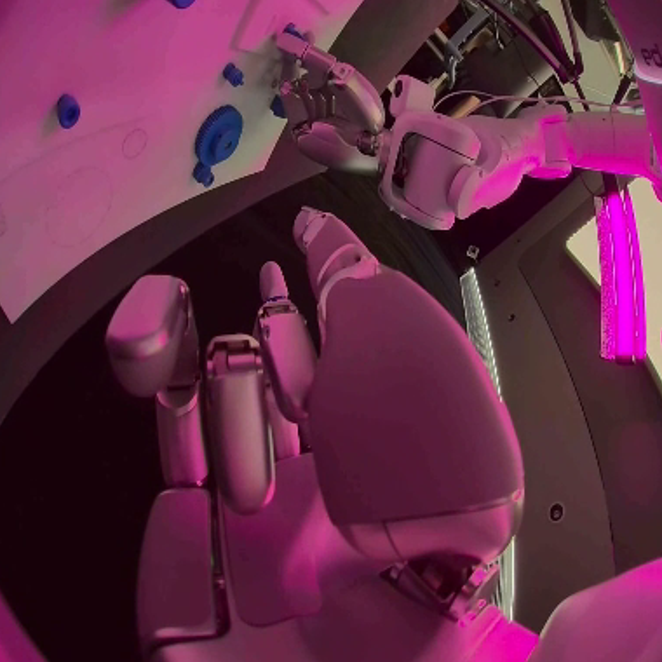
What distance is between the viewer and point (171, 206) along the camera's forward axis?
238 millimetres

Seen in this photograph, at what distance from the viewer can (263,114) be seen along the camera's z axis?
0.852 ft

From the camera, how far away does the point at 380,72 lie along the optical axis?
1.392 ft

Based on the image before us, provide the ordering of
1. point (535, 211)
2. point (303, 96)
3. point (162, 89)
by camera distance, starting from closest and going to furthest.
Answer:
point (162, 89) < point (303, 96) < point (535, 211)

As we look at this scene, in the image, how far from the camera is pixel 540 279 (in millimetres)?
1666

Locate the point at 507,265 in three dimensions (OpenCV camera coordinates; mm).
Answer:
(2042, -578, 2212)

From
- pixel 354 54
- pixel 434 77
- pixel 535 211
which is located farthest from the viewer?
pixel 535 211

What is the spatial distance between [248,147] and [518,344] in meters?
2.184

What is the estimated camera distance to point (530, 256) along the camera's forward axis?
6.266 feet

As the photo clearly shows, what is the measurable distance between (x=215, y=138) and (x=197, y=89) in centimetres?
5.4

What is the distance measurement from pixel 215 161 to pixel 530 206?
3365 millimetres

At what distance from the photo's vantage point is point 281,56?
19.0 cm

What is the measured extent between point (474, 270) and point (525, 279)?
93.8 centimetres

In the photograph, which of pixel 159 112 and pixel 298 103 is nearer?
pixel 159 112

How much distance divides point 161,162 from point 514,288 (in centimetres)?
271.0

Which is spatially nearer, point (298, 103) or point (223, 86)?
point (223, 86)

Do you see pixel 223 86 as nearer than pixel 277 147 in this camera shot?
Yes

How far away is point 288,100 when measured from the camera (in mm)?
221

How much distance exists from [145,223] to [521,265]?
2.920 metres

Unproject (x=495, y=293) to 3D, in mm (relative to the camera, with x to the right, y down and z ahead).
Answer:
(1795, -306, 2177)

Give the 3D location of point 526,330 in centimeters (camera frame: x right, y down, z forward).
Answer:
(166.9, 1.9, 159.2)

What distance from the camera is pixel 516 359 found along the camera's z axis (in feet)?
5.133

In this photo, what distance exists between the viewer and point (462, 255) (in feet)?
9.460
